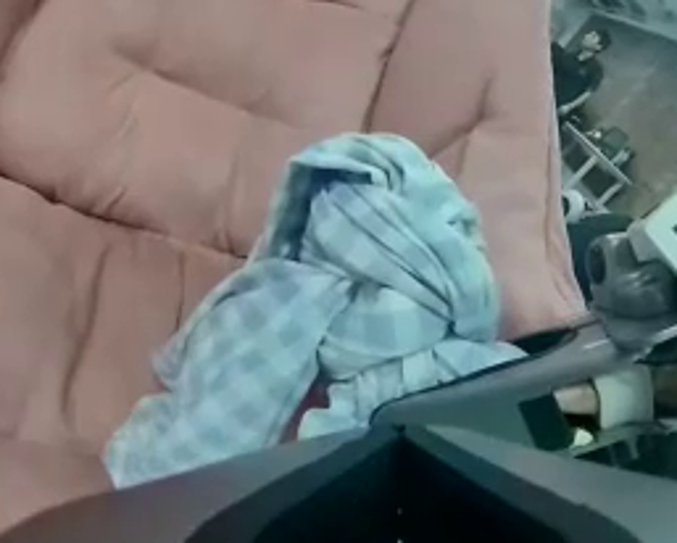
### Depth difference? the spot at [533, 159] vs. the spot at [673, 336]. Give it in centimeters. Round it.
roughly 25 cm

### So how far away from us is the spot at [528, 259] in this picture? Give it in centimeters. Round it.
roughly 30 cm

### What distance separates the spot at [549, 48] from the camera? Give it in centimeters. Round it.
roughly 39 cm

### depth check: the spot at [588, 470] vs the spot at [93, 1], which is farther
the spot at [93, 1]

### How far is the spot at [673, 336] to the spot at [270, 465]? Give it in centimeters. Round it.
roughly 11 cm

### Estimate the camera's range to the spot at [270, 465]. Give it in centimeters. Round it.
roughly 9 cm

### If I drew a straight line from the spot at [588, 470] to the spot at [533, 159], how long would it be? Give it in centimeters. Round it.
roughly 34 cm

